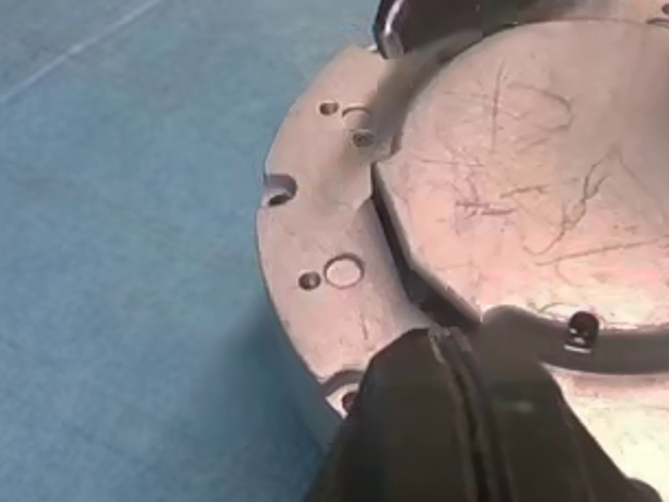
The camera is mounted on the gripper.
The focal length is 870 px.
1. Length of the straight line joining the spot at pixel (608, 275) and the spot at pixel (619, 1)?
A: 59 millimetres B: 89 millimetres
A
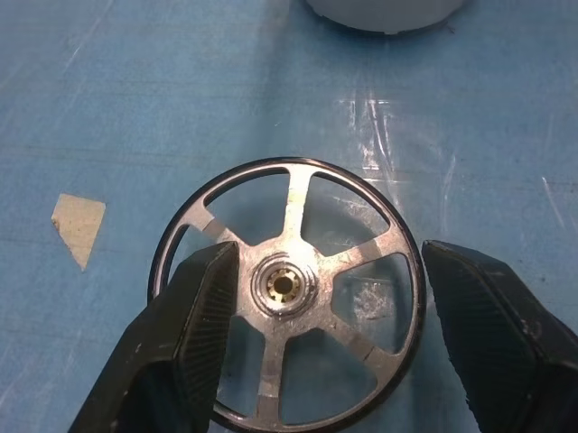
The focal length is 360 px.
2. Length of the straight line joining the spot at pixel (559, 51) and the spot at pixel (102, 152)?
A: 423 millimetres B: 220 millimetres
B
